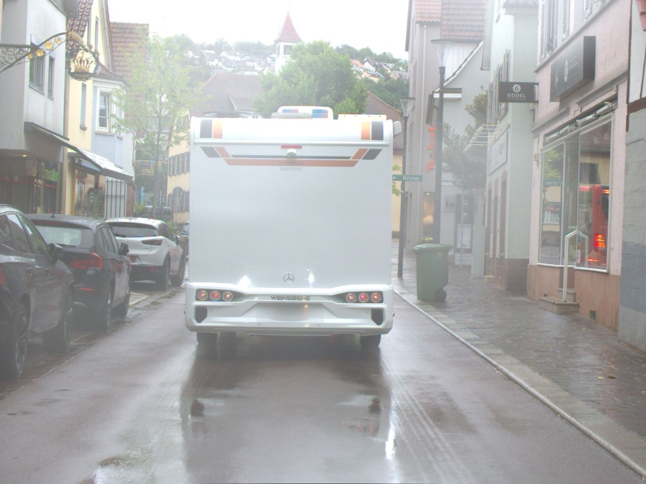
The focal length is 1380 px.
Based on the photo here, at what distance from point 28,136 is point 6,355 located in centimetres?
2463

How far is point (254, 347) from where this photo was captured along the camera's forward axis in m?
14.5

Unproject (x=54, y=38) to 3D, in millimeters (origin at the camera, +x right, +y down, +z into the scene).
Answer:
(-7555, -5705, 38876)

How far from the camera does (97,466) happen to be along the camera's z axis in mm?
8457

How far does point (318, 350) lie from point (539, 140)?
1772 centimetres

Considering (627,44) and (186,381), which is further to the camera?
(627,44)

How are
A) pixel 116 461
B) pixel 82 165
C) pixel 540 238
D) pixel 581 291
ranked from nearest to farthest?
pixel 116 461
pixel 581 291
pixel 540 238
pixel 82 165

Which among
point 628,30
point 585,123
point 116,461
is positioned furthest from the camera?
point 585,123

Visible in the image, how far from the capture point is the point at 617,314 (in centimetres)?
1922

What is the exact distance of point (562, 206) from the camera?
26.4 m

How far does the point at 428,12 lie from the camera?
72.9m

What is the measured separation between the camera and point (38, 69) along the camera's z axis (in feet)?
121

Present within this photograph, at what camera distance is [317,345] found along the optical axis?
14.6 metres

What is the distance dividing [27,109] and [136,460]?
95.9 ft

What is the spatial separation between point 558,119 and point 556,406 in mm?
15416

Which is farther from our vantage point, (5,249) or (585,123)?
(585,123)

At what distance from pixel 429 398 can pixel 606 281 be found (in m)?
9.07

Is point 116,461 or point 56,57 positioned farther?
point 56,57

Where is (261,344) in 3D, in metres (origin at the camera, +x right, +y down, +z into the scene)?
(-0.64, 1.07, 14.44)

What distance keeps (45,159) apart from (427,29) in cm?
3656

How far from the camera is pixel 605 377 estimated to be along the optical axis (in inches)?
527

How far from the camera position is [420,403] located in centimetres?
1173

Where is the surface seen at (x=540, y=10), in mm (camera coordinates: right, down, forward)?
(4898, -5182, 31160)
